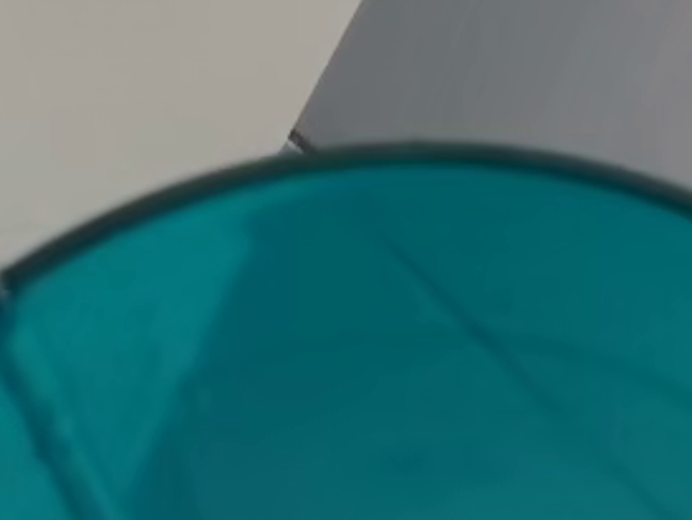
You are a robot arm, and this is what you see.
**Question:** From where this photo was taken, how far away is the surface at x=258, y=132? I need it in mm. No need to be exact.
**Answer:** 411 millimeters

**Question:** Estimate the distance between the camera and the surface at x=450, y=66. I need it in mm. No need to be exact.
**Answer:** 513 millimeters

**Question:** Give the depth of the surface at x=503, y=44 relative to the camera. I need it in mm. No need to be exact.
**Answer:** 498 millimeters

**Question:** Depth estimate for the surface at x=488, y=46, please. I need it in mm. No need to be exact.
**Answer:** 501 millimeters

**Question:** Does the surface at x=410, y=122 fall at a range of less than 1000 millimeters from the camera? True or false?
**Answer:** true

